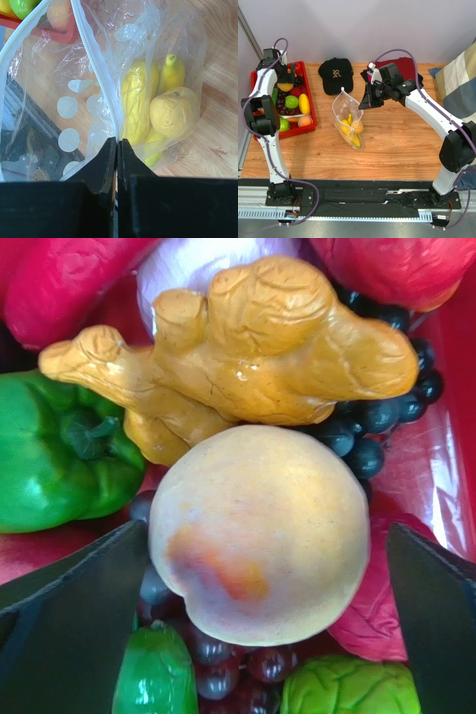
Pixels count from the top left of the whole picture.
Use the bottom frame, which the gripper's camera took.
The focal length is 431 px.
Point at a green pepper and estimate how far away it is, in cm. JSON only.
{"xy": [20, 456], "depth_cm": 15.9}
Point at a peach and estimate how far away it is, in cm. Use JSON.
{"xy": [258, 486], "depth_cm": 12.8}
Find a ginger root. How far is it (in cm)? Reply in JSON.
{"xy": [258, 337], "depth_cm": 12.6}
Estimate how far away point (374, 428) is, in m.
0.177
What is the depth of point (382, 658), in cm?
18.0
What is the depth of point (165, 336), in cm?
13.7
